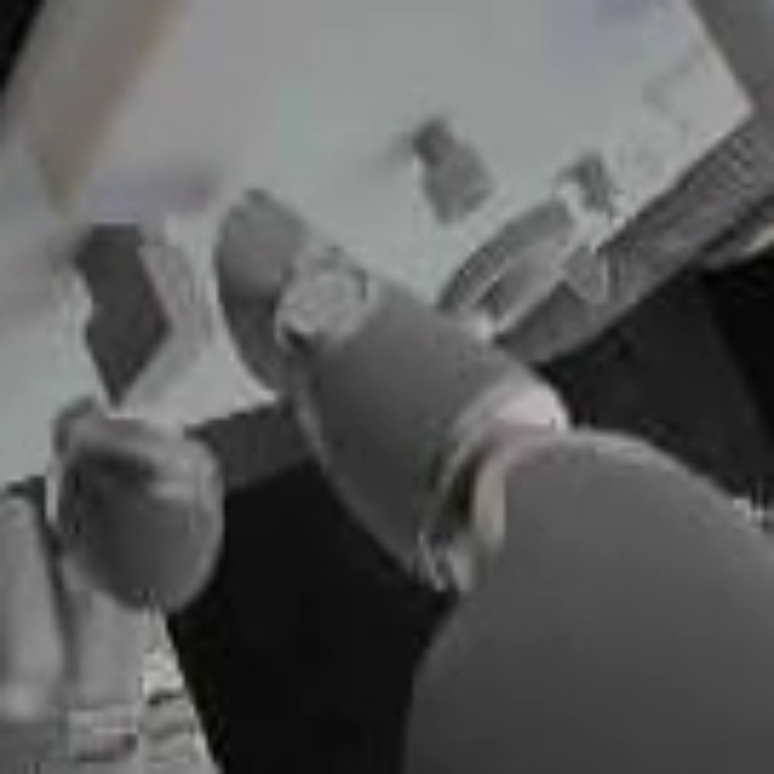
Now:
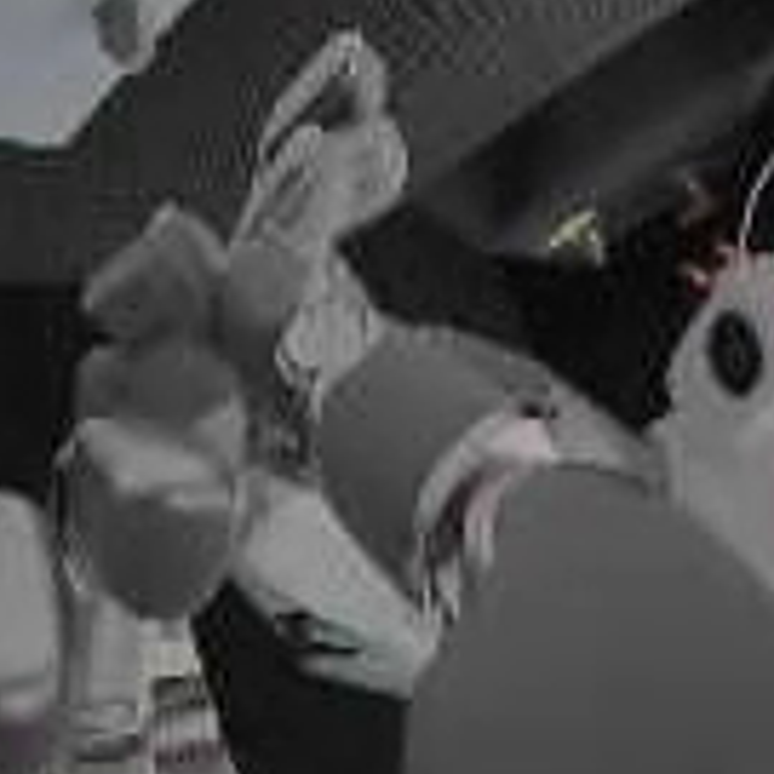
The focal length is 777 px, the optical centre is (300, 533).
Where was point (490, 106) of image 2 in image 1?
[747, 202]
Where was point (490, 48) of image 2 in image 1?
[759, 176]
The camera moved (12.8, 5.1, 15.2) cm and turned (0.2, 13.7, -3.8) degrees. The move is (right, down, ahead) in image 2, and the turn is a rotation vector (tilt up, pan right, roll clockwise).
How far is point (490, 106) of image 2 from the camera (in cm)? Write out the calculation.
Match in image 1: (747, 202)
Lens distortion: too large to triangulate
Depth by eye ≈ 60.1 cm
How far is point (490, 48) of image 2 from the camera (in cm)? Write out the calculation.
Match in image 1: (759, 176)
Lens distortion: too large to triangulate
Depth by eye ≈ 49.3 cm
